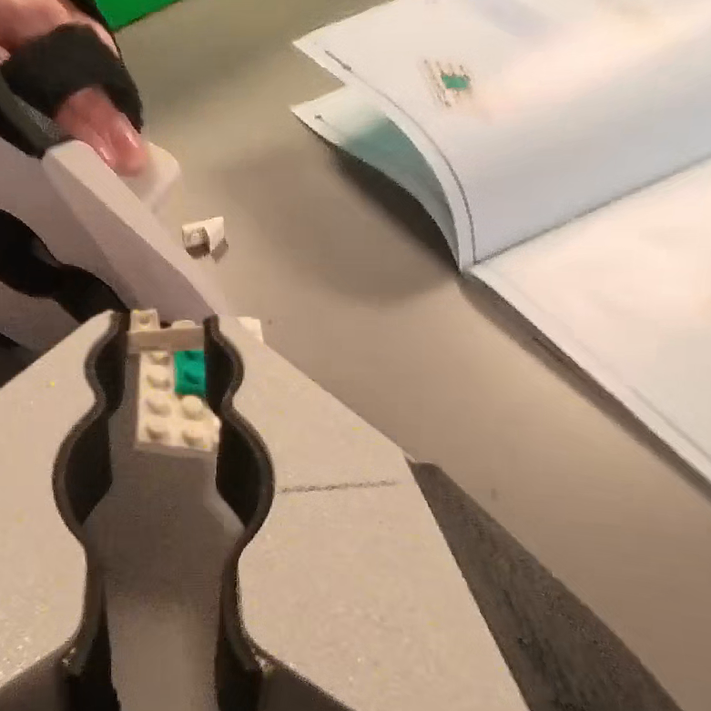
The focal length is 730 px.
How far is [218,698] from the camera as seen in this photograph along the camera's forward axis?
0.16 meters

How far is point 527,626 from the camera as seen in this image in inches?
3.12

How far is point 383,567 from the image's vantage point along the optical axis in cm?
8.3

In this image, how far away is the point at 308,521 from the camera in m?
0.09
